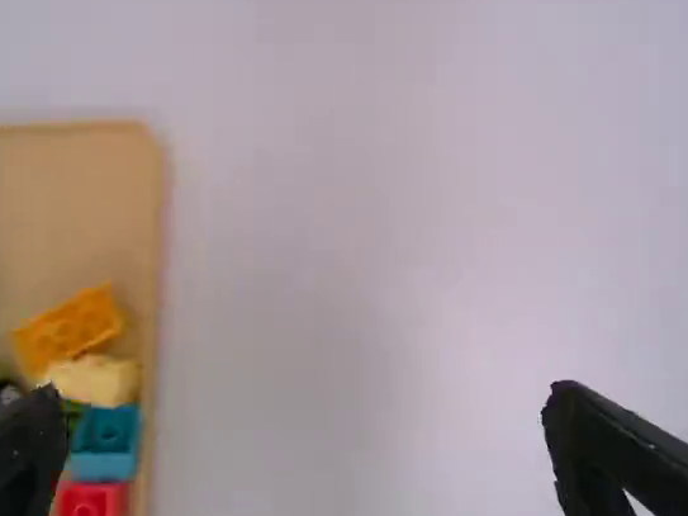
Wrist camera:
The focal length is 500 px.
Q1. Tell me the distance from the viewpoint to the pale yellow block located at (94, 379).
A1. about 279 mm

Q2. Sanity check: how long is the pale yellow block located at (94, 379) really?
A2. about 52 mm

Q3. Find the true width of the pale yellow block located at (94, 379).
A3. about 28 mm

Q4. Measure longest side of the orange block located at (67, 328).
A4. about 65 mm

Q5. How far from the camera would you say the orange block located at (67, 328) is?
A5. about 296 mm

